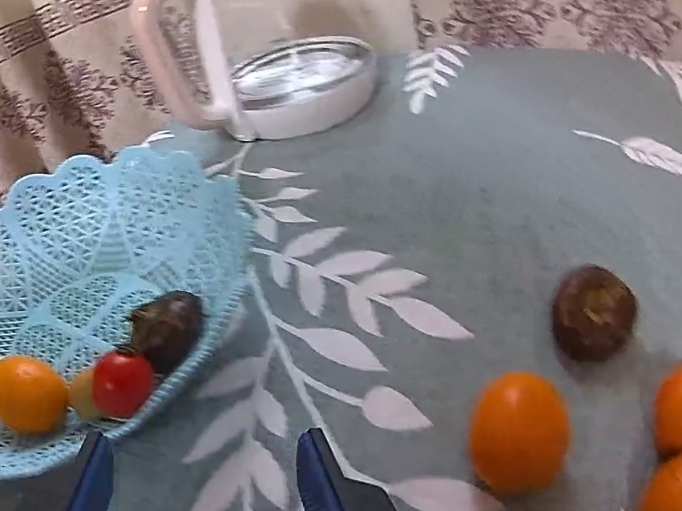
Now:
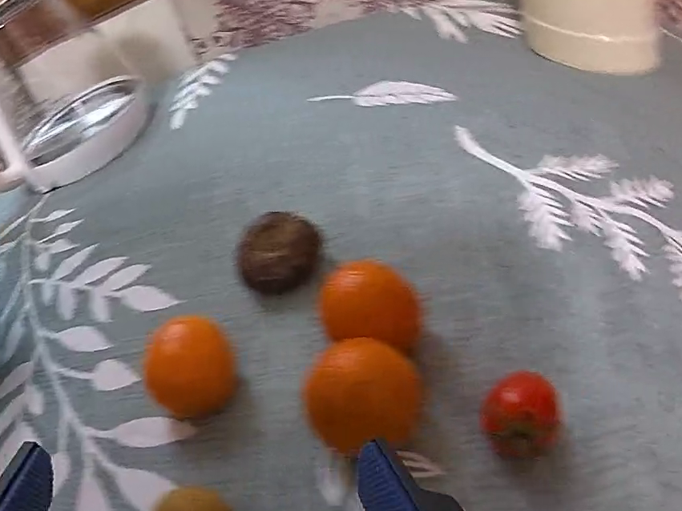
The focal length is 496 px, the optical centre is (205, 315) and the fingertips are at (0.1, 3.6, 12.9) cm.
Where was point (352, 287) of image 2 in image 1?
out of view
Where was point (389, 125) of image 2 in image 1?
[664, 193]
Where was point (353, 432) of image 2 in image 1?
out of view
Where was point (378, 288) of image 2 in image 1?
out of view
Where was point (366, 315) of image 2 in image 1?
out of view
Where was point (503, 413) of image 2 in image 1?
out of view
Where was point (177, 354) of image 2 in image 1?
[515, 417]
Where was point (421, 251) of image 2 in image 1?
out of view
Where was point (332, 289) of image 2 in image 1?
[674, 386]
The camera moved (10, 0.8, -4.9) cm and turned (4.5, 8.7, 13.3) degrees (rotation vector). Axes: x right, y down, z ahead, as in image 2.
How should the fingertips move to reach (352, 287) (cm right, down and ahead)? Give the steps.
Match in image 1: out of view, so can't triangulate
Estimated depth ~ 17.0 cm
Right of the camera ~ 5.2 cm
Down from the camera ~ -1.0 cm
From the fingertips = (right, down, depth) - fingertips = (5.2, -1.0, 17.0) - (0.1, 3.6, 12.9) = (5.1, -4.6, 4.1) cm
Would the fingertips close on that exact spot? no
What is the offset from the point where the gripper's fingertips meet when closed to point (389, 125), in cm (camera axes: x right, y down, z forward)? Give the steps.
Match in image 1: (664, 193)
Lens distortion: too large to triangulate
Estimated depth ~ 28.1 cm
Right of the camera ~ 11.6 cm
Down from the camera ~ -12.0 cm
From the fingertips = (right, down, depth) - fingertips = (11.6, -12.0, 28.1) - (0.1, 3.6, 12.9) = (11.5, -15.6, 15.2) cm
Would the fingertips close on that exact spot? no
